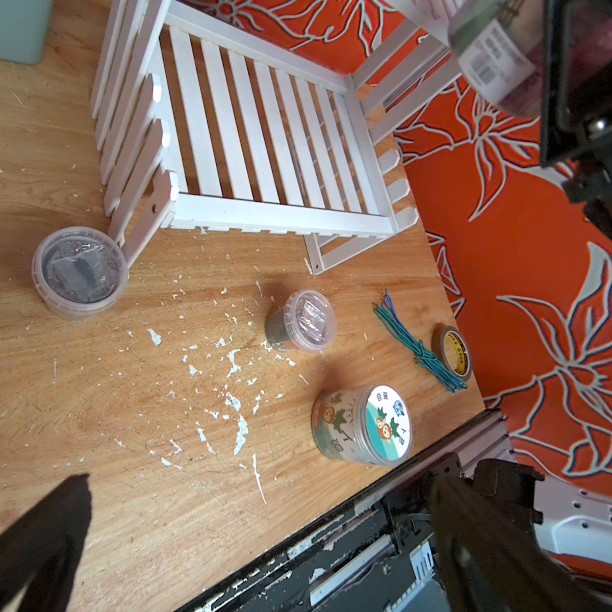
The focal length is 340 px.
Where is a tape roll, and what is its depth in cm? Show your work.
Position in the image: (450, 347)
Edges: (436, 329), (471, 372)
Apparent size = √((471 − 436)² + (372 − 329)²) = 55 px
Actual size ≈ 10.9 cm
Depth = focal length × actual size / apparent size = 340 × 10.9 / 55 = 67.4 cm
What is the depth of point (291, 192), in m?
0.342
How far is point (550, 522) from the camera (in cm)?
39.1
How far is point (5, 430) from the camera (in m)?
0.273
